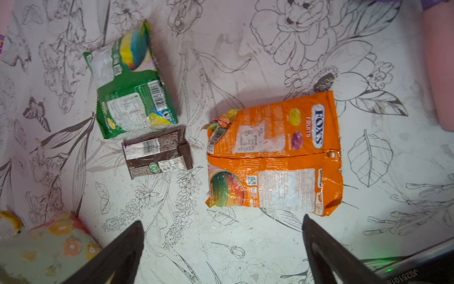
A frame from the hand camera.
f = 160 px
In this frame rotated by 180 degrees, is the brown bar at (158, 156) to the left or right of the orange packet at (275, 157)? -> right
If the brown bar at (158, 156) tows the orange packet at (275, 157) behind it, which way is the pair heading in the image, left or right? -> left
Sweeping upward from the bottom border of the picture, would the green packet at (132, 86) be reached after the orange packet at (275, 157)? -> yes
